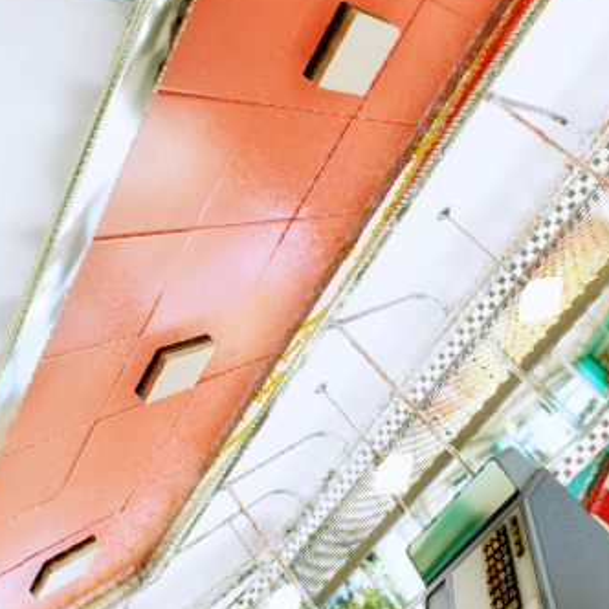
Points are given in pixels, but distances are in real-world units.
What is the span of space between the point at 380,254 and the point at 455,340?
6.18 feet

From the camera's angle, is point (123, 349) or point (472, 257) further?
point (472, 257)

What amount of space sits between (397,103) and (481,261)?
8.26 ft

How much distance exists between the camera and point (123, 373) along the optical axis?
10.7ft

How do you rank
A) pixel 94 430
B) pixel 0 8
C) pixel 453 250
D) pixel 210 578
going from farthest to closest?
1. pixel 210 578
2. pixel 453 250
3. pixel 94 430
4. pixel 0 8

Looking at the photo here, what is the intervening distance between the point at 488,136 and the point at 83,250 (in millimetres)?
2841

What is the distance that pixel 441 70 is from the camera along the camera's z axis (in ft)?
9.91

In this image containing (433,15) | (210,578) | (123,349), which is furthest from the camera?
(210,578)

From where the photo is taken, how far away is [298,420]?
574cm

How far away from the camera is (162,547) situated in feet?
18.5

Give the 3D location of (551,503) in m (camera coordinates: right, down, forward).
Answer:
(0.49, 0.38, 1.17)

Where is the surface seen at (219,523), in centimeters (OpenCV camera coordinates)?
(-78, 210, 647)

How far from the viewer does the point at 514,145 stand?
4289mm

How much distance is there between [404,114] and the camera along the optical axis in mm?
3116

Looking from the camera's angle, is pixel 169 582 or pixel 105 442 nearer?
pixel 105 442

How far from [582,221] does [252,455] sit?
11.5ft

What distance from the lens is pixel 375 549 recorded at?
6756mm

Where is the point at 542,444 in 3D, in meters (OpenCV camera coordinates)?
(2.14, 1.22, 5.26)

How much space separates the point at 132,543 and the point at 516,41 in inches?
191

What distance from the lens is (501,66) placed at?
2970 mm

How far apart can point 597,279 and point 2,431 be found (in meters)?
4.13

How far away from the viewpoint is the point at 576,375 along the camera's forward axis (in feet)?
16.2

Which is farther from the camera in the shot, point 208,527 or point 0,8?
point 208,527
